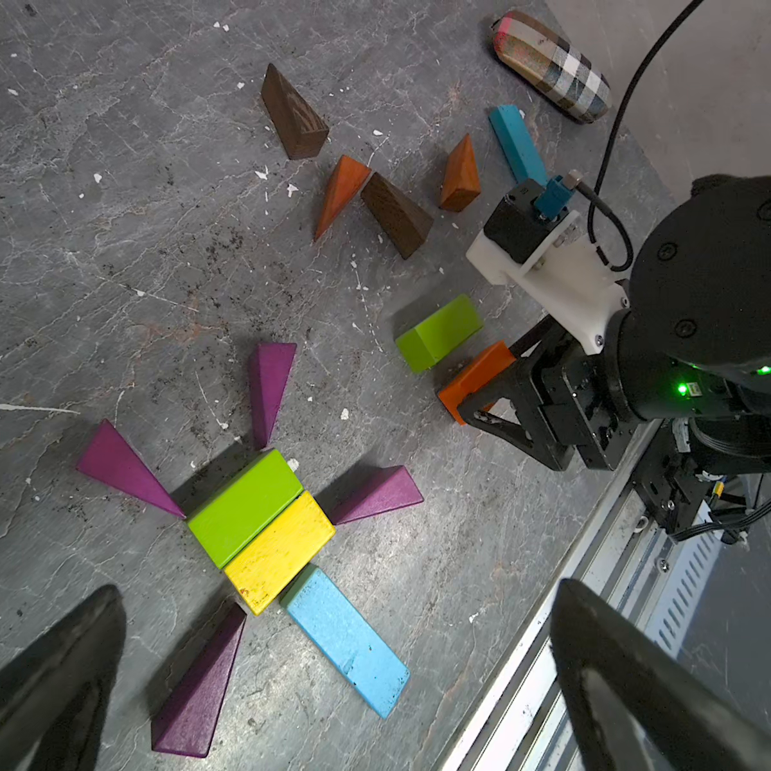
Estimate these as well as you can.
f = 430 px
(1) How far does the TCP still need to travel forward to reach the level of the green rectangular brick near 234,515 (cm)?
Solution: around 11.0 cm
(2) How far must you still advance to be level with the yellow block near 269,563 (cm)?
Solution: around 10.0 cm
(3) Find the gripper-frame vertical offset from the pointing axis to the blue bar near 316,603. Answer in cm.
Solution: down by 13.9 cm
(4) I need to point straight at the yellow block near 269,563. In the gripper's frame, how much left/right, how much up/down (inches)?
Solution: left by 1.5 in and down by 4.1 in
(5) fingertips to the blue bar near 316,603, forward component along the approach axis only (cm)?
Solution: around 10.3 cm
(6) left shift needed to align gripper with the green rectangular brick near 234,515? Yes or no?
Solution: yes
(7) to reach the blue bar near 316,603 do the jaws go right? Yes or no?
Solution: no
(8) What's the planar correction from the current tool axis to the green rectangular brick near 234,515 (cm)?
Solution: left by 5.5 cm and down by 8.1 cm
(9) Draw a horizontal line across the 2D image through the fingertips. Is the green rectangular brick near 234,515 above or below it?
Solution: above
